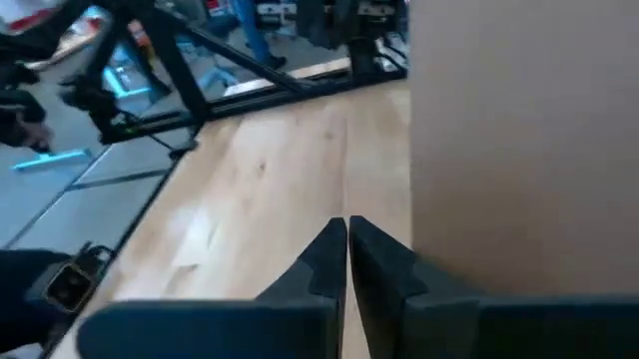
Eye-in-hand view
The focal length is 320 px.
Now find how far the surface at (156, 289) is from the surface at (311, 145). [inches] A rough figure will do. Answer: approx 12 inches
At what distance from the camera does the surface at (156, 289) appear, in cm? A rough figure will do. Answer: Somewhere near 37 centimetres.
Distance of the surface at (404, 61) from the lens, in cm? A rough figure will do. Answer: Estimated at 64 centimetres.
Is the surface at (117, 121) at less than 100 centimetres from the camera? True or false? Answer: true
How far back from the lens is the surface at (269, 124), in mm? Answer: Depth: 645 millimetres.
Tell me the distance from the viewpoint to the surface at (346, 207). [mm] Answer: I'd say 394 millimetres.
